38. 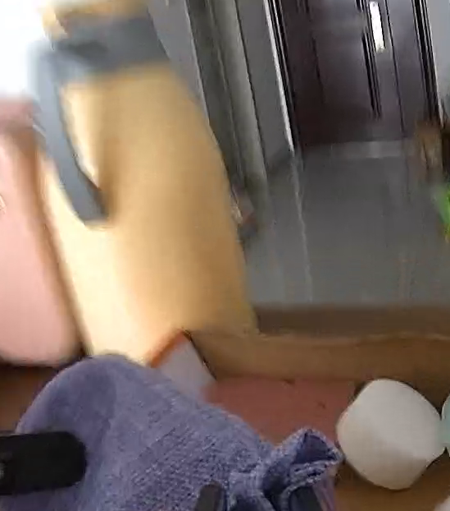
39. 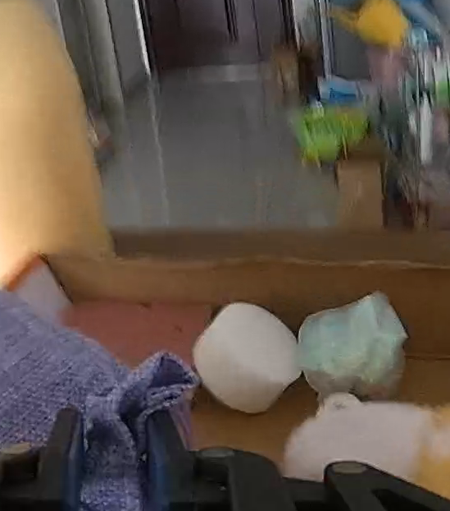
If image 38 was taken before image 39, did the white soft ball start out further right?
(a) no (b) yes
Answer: b
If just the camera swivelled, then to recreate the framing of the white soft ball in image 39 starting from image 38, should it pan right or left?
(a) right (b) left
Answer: a
